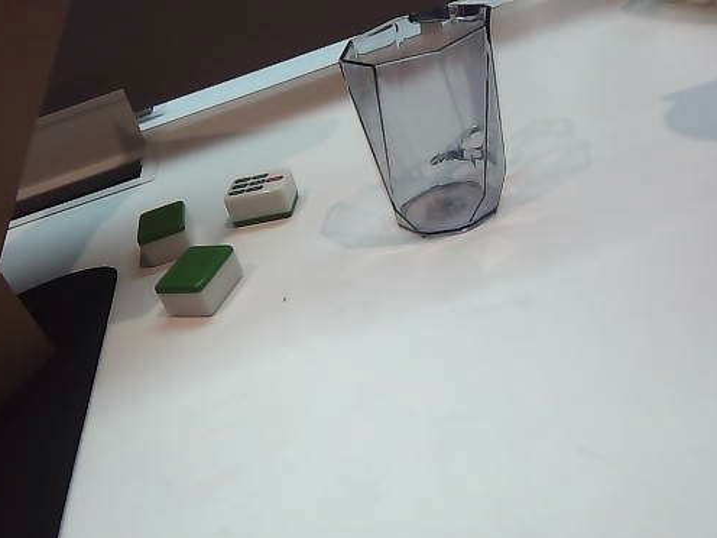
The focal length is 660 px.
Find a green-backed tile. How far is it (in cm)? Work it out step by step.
Position in the image: (159, 223)
Edge pixels: (138, 230), (184, 214)
Size in pixels = sqrt((184 - 138)^2 + (230 - 214)^2) = 49 px
True size: about 3.4 cm
Depth = focal length * true size / size in pixels = 660 * 3.4 / 49 = 45.8 cm
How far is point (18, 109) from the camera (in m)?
0.363
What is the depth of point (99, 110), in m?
0.639
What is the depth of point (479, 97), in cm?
33.3
